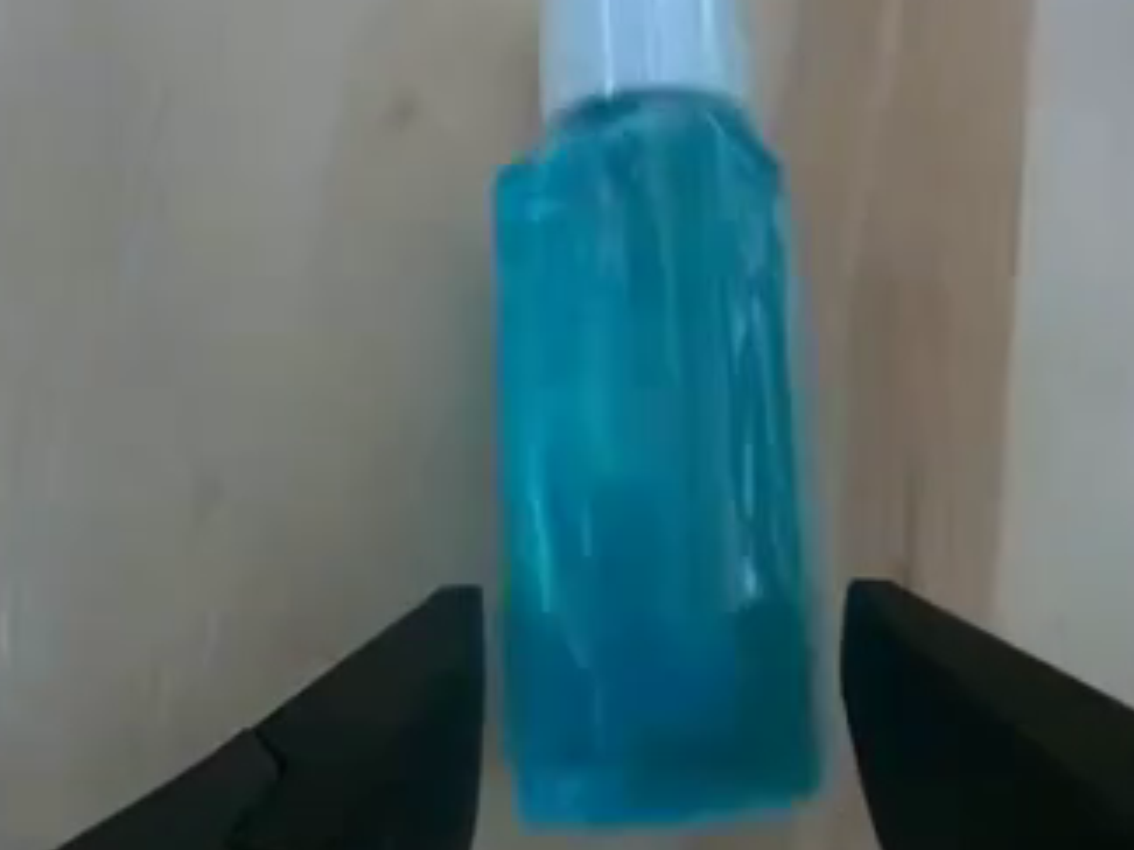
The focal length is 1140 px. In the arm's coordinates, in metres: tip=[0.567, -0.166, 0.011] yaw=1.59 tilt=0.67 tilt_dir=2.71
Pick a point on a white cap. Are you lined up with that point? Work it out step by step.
White cap: pixel (642, 19)
Where the gripper would land if lowered vertically: (679, 610)
Gap right in the image ≈ -0.007 m
Gap up in the image ≈ 0.056 m
Image right, in the arm's axes = (cos(yaw), sin(yaw)) = (cos(1.59), sin(1.59)) = (-0.019, 1.000)
Image up, in the arm's axes = (-sin(yaw), cos(yaw)) = (-1.000, -0.019)
Move = gap right × image right + gap up × image up = -0.007 × (-0.019, 1.000) + 0.056 × (-1.000, -0.019) = (-0.056, -0.008) m
Goal = tip + move = (0.567, -0.166) + (-0.056, -0.008) = (0.511, -0.174) m
Distance to move = √((-0.056)² + (-0.008)²) = 0.057 m
Lined up (within 0.02 m)? 0.057 ≥ 0.02, so no
